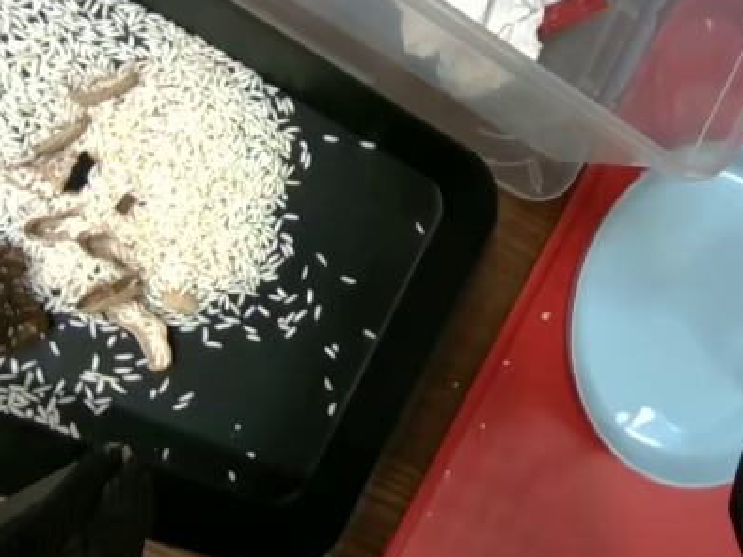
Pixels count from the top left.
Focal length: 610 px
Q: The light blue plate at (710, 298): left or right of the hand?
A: right
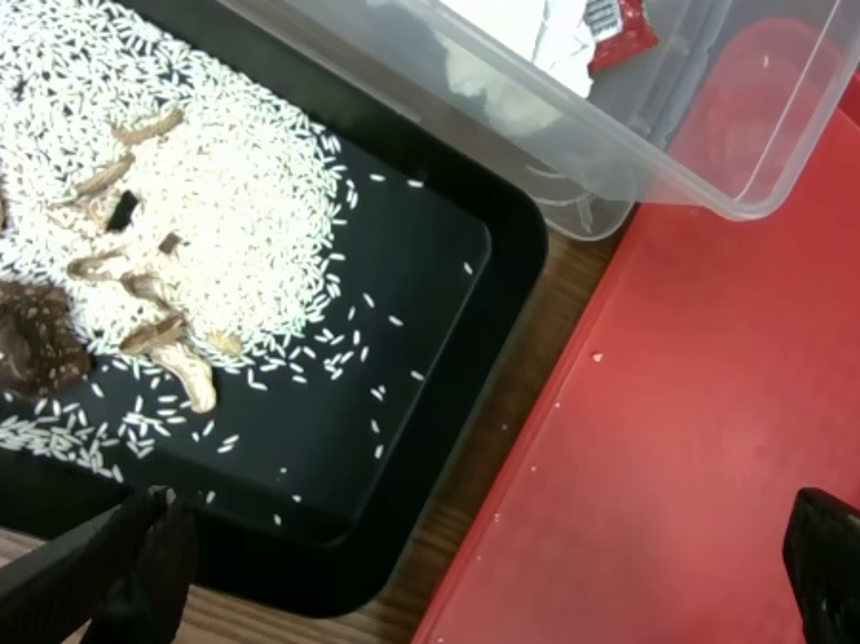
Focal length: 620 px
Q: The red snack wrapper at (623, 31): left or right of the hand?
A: right
